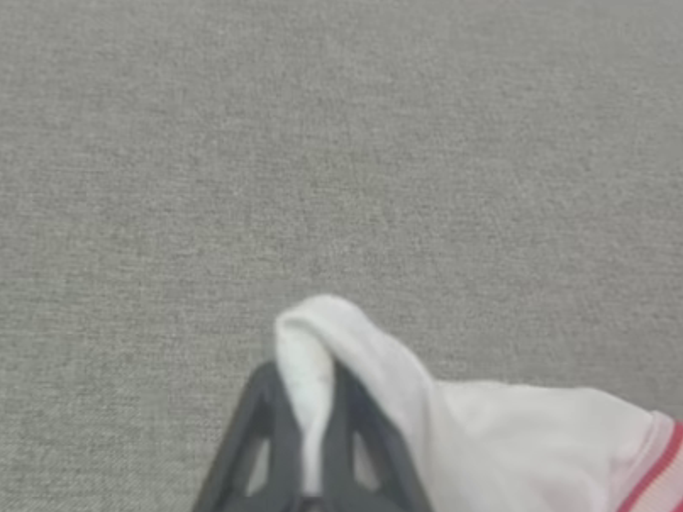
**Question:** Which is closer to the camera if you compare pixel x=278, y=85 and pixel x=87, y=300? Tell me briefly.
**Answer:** Pixel x=87, y=300 is nearer the lens.

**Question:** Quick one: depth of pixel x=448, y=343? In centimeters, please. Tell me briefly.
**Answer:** Close to 24.5 centimeters.

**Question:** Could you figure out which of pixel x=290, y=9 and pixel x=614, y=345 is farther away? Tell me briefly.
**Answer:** It's pixel x=290, y=9.

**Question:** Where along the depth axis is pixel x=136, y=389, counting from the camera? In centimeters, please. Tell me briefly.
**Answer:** Around 22.0 centimeters.

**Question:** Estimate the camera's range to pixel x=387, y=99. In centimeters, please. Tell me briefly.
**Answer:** It's roughly 33.0 centimeters from the lens.

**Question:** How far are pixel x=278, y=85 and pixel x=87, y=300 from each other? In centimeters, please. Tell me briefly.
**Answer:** I get 12.9 centimeters.

